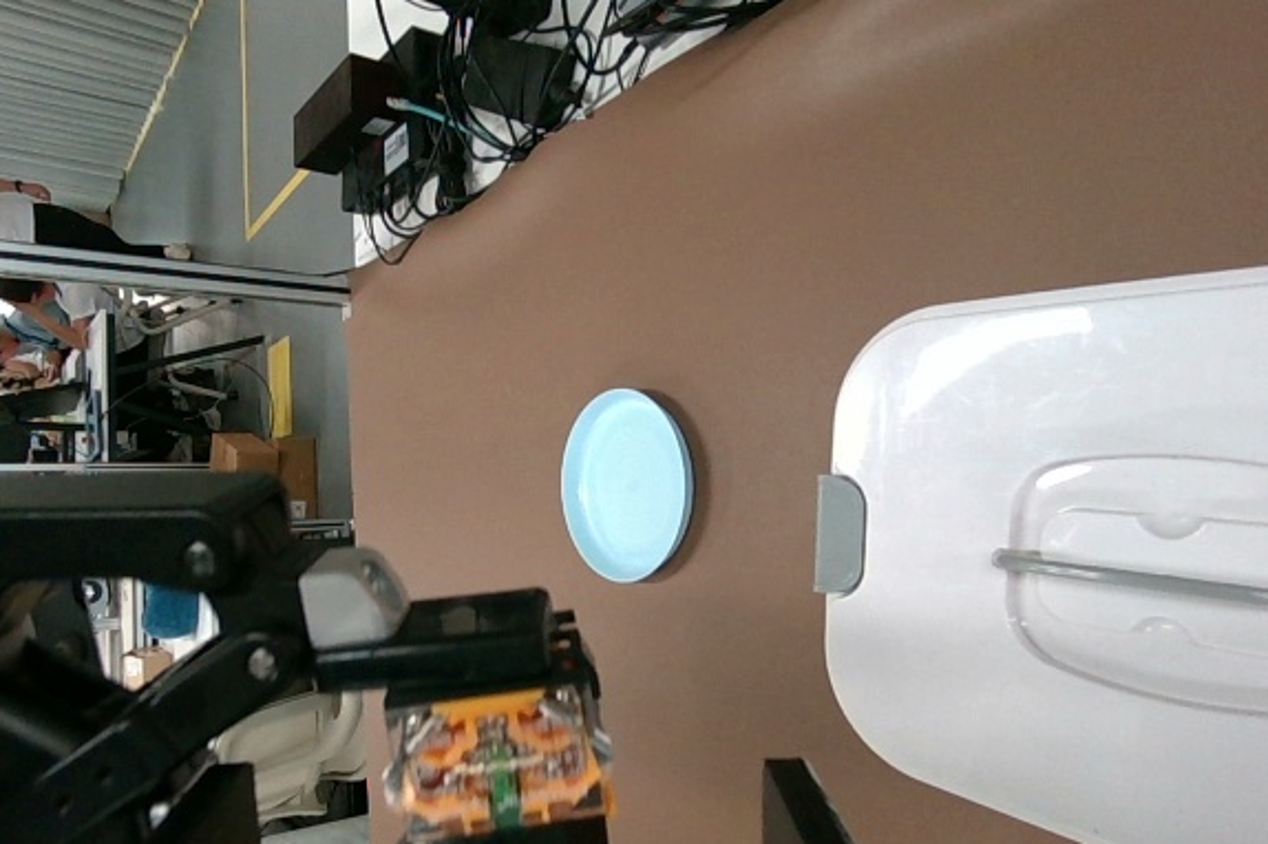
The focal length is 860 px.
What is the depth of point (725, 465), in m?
0.737
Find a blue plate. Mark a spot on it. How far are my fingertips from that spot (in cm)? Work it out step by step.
Where the fingertips would meet: pixel (510, 774), depth ~ 16.4 cm
Blue plate: pixel (628, 469), depth ~ 82.0 cm
Forward = object depth - fingertip depth = 82.0 - 16.4 = 65.6 cm
Right of the fingertips ~ 7.0 cm
Down from the fingertips ~ -5.4 cm
Total distance = sqrt(forward**2 + right**2 + down**2) = sqrt(65.6**2 + 7.0**2 + (-5.4)**2) = 66.2 cm
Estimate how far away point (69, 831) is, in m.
0.144
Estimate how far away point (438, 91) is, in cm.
113.2
